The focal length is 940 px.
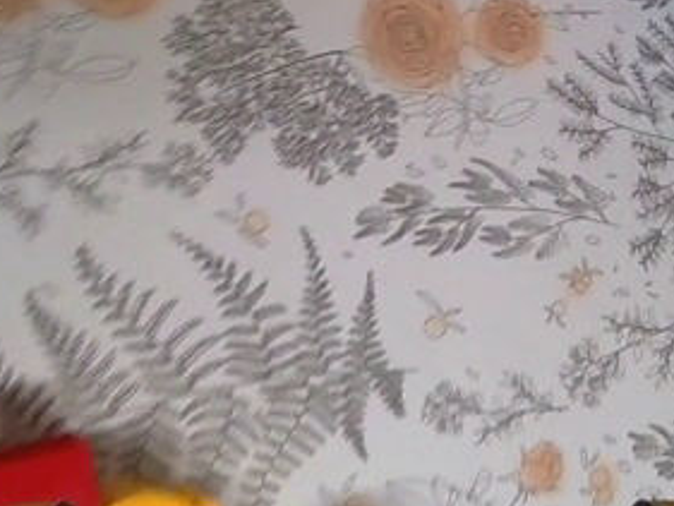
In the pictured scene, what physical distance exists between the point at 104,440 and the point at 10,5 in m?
0.134

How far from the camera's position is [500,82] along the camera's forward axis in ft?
1.135

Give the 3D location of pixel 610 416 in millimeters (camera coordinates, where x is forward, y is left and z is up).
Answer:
(352, -102, -61)

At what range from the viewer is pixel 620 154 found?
1.197 ft

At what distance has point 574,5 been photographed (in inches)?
14.29

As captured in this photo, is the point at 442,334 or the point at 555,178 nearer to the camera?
the point at 442,334

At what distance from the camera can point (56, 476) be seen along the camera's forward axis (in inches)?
9.63

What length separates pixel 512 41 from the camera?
350 millimetres

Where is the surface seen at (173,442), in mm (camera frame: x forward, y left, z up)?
(288, 50, -58)

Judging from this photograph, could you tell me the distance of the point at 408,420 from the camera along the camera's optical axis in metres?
0.320

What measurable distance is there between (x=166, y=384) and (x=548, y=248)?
149 mm

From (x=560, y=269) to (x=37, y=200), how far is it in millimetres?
188

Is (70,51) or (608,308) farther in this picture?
(608,308)

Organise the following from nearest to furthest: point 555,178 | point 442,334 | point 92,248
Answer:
point 92,248 < point 442,334 < point 555,178

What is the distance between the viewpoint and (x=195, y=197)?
29.7 centimetres

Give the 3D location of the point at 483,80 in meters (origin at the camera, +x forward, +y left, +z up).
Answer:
(0.343, -0.054, 0.064)

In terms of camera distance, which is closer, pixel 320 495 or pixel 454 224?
pixel 320 495

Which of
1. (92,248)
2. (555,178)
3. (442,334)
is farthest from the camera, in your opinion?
(555,178)

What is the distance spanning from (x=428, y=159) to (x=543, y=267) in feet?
0.197

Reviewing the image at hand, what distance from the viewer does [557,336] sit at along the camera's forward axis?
346 millimetres

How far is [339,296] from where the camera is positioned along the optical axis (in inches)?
12.34

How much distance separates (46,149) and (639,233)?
22.4cm

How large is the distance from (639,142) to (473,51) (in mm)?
81
